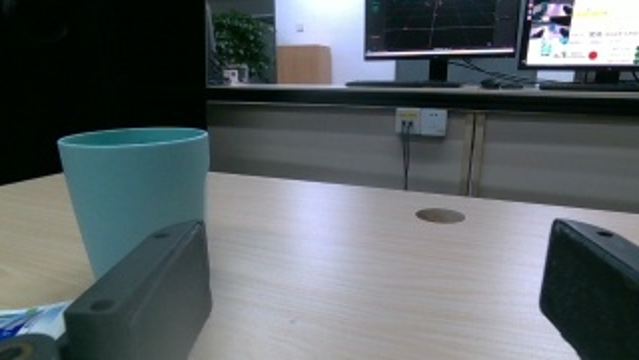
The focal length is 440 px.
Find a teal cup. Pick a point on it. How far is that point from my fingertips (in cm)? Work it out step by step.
Where the fingertips would meet: pixel (373, 240), depth ≈ 11.2 cm
Teal cup: pixel (134, 169), depth ≈ 23.3 cm
Forward = object depth − fingertip depth = 23.3 − 11.2 = 12.1 cm
Right of the fingertips ≈ -11.9 cm
Down from the fingertips ≈ -3.2 cm
Straight-line distance = √(forward² + right² + down²) = √(12.1² + (-11.9)² + (-3.2)²) = 17.3 cm
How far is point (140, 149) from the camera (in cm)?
23.1
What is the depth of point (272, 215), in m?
0.446
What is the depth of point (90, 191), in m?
0.238
